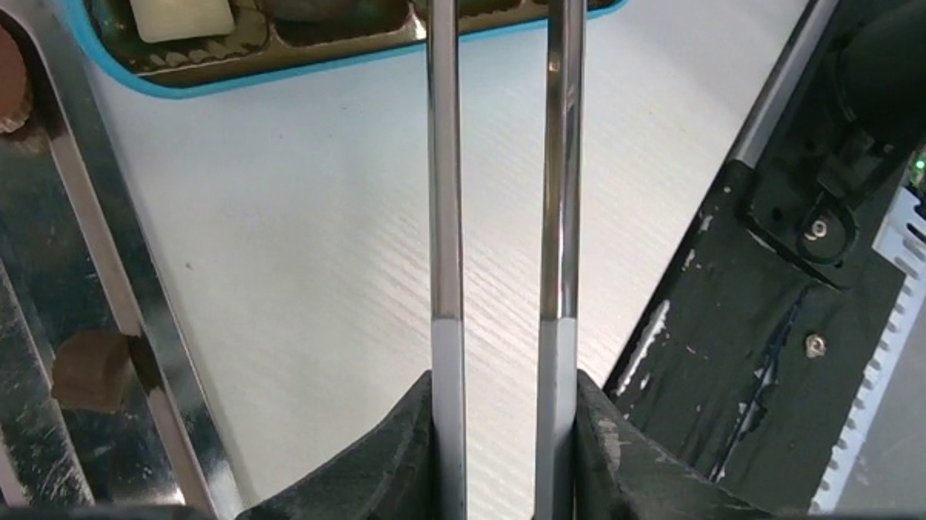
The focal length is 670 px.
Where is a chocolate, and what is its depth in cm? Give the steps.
Pixel: (89, 366)
Endpoints: (85, 408), (95, 329)
Apparent size = √((95 - 85)² + (408 - 329)²) = 80 px
True size ≈ 2.5 cm
Distance = focal length · true size / apparent size = 670 · 2.5 / 80 = 20.9 cm
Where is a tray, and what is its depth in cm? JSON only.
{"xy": [3, 260], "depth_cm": 21.7}
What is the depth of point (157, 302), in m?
0.22
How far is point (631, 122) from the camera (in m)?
0.29
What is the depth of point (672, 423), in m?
0.29
